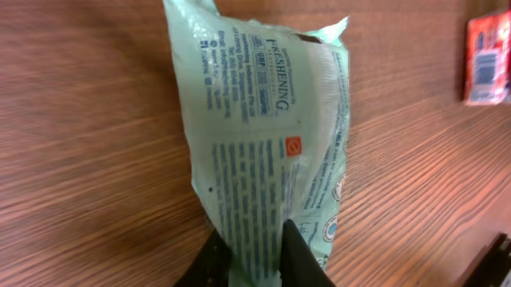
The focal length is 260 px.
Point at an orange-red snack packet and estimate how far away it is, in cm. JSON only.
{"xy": [487, 91], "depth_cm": 22.1}
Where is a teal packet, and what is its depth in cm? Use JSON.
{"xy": [263, 76], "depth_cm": 7.4}
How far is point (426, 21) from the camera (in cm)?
18.6
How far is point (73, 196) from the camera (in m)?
0.085
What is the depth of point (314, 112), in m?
0.085
